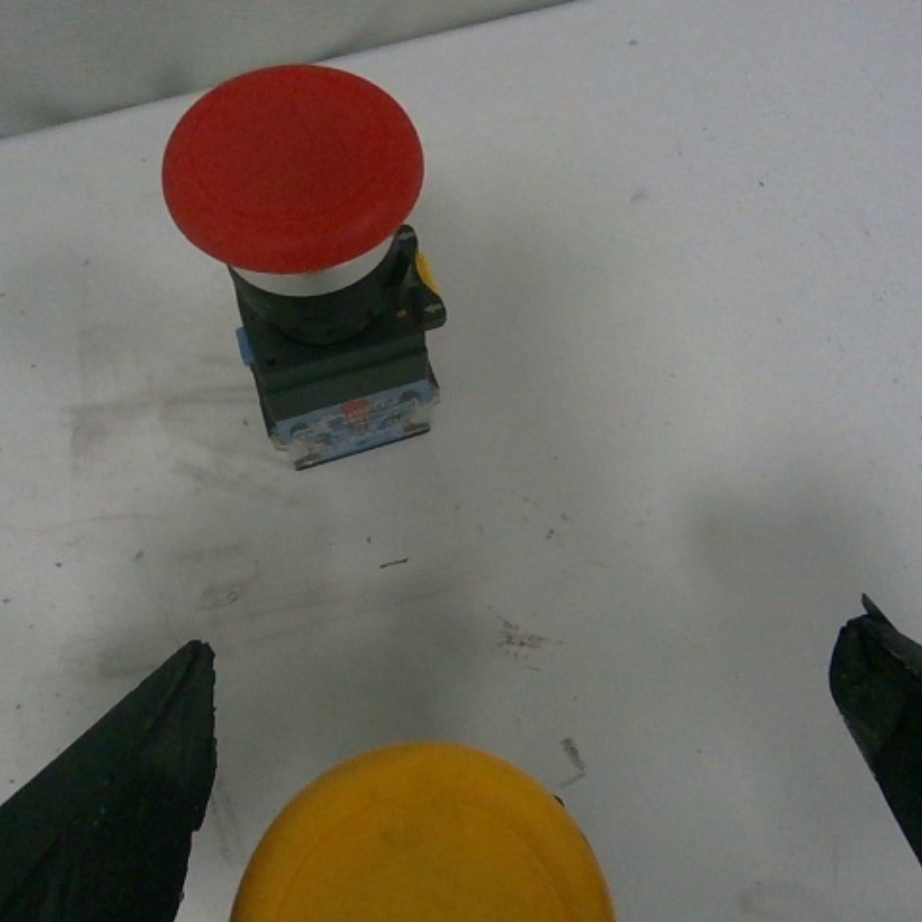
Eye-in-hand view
How about the round cap @ (292, 164), does it exceed 0.8 inches across?
Options: Yes | No
Answer: Yes
